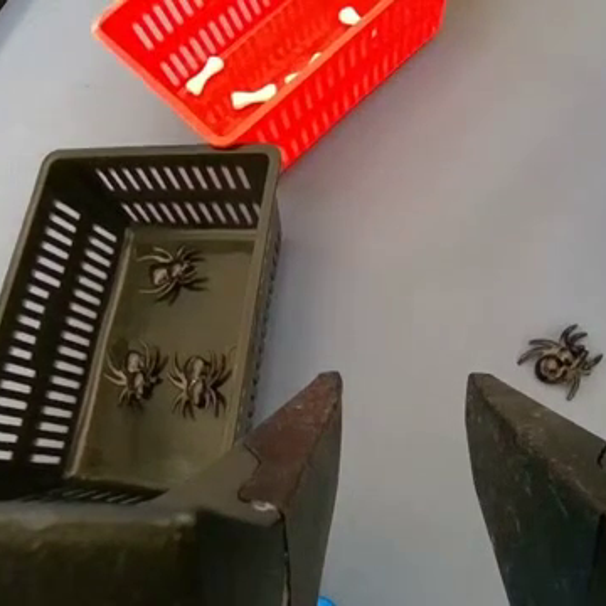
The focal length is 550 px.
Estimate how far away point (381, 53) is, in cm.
26.3
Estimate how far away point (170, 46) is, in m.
0.292
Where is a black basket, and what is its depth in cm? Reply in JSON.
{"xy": [120, 199], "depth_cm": 26.5}
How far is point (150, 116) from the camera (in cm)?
31.6
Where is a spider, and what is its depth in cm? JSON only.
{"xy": [564, 364], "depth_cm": 22.3}
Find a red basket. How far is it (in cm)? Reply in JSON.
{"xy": [266, 34], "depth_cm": 31.2}
